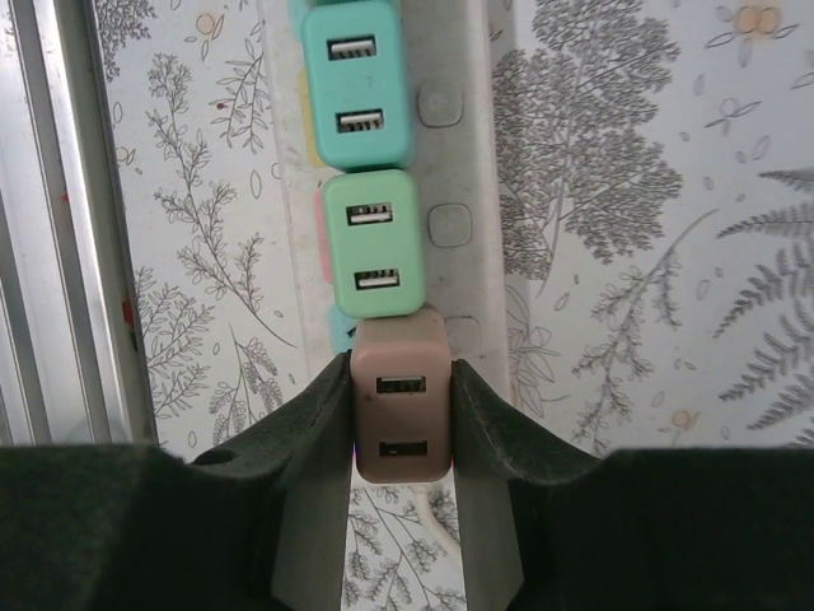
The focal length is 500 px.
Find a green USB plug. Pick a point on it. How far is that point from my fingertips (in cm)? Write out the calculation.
Where the fingertips would meet: at (403, 368), depth ≈ 14.9 cm
Green USB plug: at (372, 206), depth ≈ 13.4 cm
Forward = object depth - fingertip depth = 13.4 - 14.9 = -1.5 cm
Right of the fingertips ≈ -0.8 cm
Down from the fingertips ≈ -4.5 cm
Total distance = √(forward² + right² + down²) = √((-1.5)² + (-0.8)² + (-4.5)²) = 4.8 cm
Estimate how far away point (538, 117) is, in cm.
20.0
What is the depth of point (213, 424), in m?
0.233
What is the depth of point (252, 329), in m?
0.222
